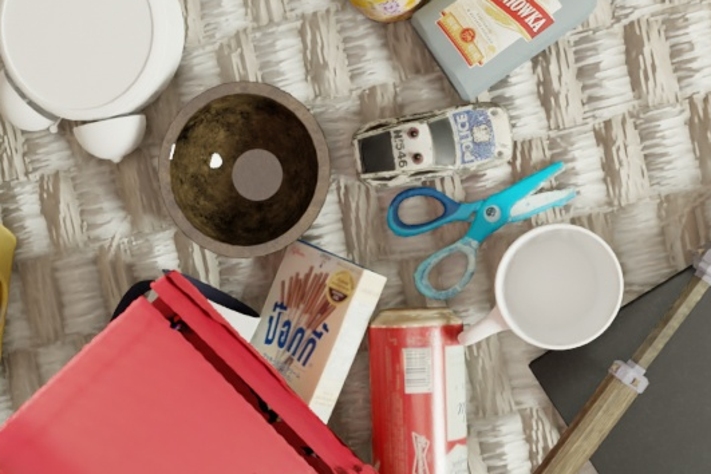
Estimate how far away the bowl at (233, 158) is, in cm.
87.2
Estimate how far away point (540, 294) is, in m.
0.79
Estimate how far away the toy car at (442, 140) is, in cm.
85.9
